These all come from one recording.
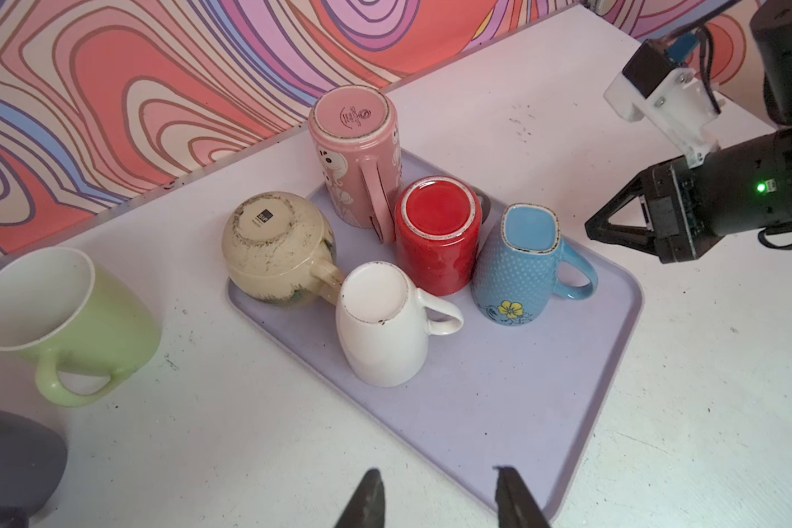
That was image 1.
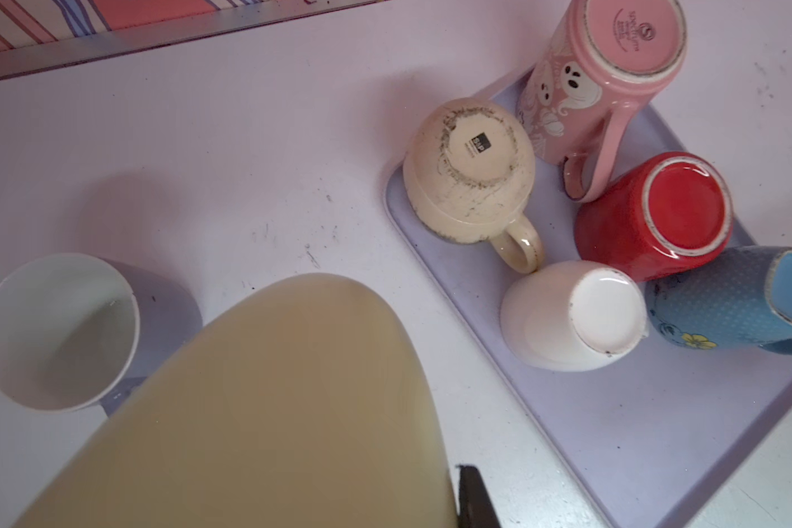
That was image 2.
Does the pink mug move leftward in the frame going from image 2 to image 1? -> yes
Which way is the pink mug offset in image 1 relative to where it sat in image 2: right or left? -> left
